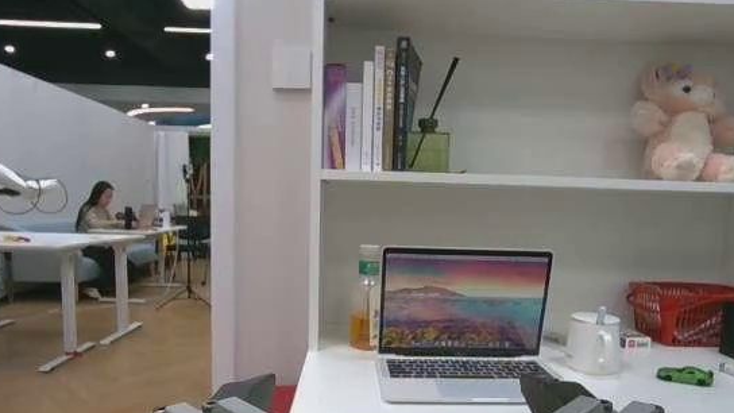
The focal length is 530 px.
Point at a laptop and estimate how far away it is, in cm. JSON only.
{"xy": [460, 312], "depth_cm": 95.0}
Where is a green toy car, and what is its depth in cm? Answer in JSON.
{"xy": [680, 375], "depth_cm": 88.6}
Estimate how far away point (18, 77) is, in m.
4.997
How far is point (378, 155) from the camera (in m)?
1.032
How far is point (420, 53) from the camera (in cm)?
119.1
